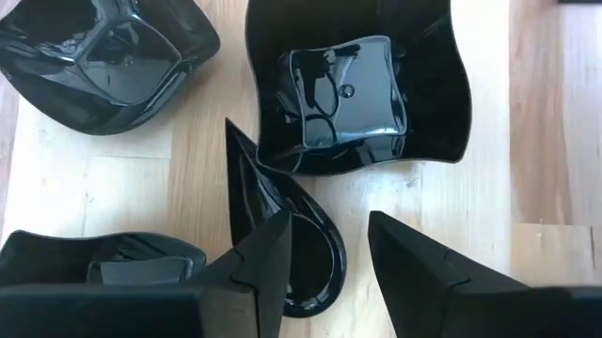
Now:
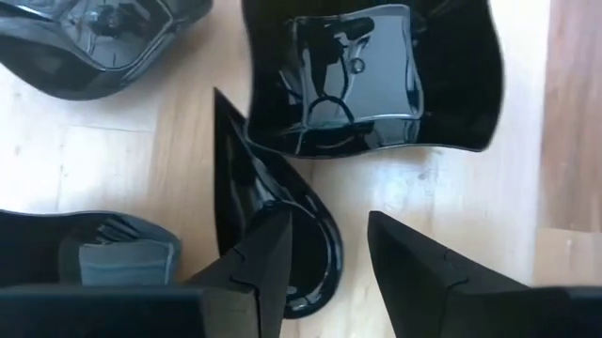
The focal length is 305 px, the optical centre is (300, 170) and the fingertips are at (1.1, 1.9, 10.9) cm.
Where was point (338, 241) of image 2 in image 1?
[341, 246]
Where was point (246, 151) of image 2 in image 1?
[258, 173]
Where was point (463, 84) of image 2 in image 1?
[439, 107]
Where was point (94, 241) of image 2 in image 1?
[115, 259]
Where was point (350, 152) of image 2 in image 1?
[346, 169]
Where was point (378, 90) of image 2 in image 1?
[367, 111]
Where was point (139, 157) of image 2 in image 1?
[157, 181]
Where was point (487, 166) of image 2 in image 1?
[465, 172]
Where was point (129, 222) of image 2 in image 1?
[148, 241]
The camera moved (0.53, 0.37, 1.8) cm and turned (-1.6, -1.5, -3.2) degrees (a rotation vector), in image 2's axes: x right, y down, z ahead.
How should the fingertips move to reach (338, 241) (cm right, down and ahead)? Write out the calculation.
In image 1: (341, 246)
Lens distortion: small
Corrected for the turn = (341, 246) rotated by (1.6, 1.5, 3.2) degrees = (345, 240)
Shift in x = 345 - 338 = 7 px, too small to triangulate
Depth ≈ 13.0 cm
Right of the camera = (x - centre x) · depth / focal length = (338 - 300) · 13.0 / 305 = 1.6 cm
Down from the camera = (y - centre y) · depth / focal length = (241 - 170) · 13.0 / 305 = 3.0 cm
From the fingertips = (right, down, depth) - fingertips = (1.6, 3.0, 13.0) - (1.1, 1.9, 10.9) = (0.5, 1.1, 2.1) cm
If I closed now, would that point be between the fingertips? no
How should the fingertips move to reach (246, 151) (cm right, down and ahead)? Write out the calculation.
In image 1: (258, 173)
Lens distortion: small
Corrected for the turn = (258, 173) rotated by (1.6, 1.5, 3.2) degrees = (266, 162)
Shift in x = 266 - 246 = 20 px
Pixels from centre = 266 - 300 = -34 px
Depth = (focal length · move right - pixels from centre · move ahead) / shift = (305 · 0.53 - (-34) · 1.8) / 20 = (161.65 - (-61.2)) / 20 = 222.85 / 20 = 11.1 cm
Right of the camera = (x - centre x) · depth / focal length = (246 - 300) · 11.1 / 305 = -2.0 cm
Down from the camera = (y - centre y) · depth / focal length = (151 - 170) · 11.1 / 305 = -0.7 cm
From the fingertips = (right, down, depth) - fingertips = (-2.0, -0.7, 11.1) - (1.1, 1.9, 10.9) = (-3.1, -2.6, 0.2) cm
If I closed now, would that point be between the fingertips? no
